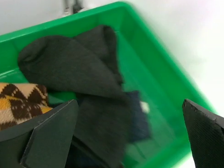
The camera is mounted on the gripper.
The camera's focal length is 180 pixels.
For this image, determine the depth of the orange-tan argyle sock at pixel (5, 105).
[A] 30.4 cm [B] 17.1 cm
B
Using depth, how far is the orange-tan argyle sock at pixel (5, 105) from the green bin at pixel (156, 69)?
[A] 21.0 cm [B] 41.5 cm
A
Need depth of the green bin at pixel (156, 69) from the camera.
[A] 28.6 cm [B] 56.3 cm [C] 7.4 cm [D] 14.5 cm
A
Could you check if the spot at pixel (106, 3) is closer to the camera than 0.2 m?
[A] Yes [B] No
B
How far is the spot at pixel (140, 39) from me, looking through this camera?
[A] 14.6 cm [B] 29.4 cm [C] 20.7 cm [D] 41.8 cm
B
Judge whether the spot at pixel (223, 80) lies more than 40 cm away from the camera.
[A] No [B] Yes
A
